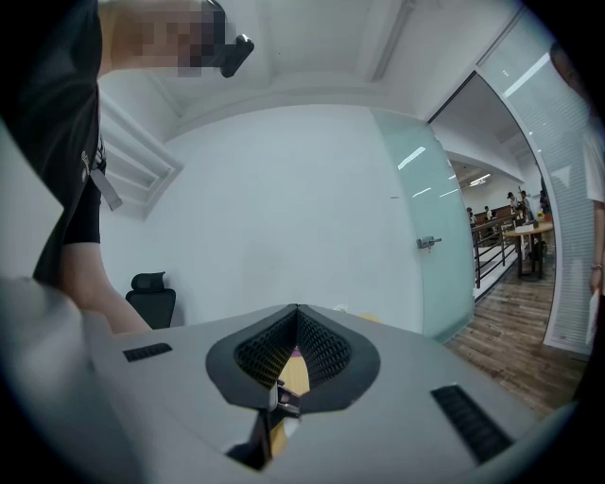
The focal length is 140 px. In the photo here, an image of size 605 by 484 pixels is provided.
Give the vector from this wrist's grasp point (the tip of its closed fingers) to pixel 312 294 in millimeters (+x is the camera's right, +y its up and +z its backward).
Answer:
(78, -329, -837)

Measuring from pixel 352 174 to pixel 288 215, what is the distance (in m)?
0.596

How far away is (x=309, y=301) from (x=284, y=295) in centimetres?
18.0

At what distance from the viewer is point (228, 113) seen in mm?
1074

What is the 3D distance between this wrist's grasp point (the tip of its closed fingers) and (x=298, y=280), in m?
0.876

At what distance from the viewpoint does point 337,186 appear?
1022 mm

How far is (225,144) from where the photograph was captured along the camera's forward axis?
1.043m

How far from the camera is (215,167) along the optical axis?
1.020 m

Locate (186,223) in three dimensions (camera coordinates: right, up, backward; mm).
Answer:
(-938, 126, -973)

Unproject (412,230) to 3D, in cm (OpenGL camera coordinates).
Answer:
(91.0, 7.3, -100.4)

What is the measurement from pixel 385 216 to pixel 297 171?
0.759 meters

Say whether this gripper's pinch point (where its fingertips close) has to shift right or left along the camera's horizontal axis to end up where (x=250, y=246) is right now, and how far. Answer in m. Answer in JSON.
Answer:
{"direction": "left", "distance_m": 0.359}

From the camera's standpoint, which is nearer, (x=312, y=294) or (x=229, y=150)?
(x=312, y=294)

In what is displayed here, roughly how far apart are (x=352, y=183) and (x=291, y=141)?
61.2 cm

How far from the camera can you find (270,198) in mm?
1001

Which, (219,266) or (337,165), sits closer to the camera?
(219,266)

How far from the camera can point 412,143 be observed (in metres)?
1.043

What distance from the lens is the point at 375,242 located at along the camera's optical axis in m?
0.990

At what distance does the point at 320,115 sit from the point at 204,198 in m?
1.276

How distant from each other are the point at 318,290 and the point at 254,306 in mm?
459

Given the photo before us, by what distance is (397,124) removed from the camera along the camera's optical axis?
1062mm

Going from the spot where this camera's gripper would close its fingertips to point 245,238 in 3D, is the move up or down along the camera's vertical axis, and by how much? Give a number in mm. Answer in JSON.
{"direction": "up", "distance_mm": 56}

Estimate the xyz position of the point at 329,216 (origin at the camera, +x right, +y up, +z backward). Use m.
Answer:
(0.195, 0.165, -1.000)

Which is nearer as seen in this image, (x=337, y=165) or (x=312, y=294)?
(x=312, y=294)

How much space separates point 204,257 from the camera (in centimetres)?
95.1
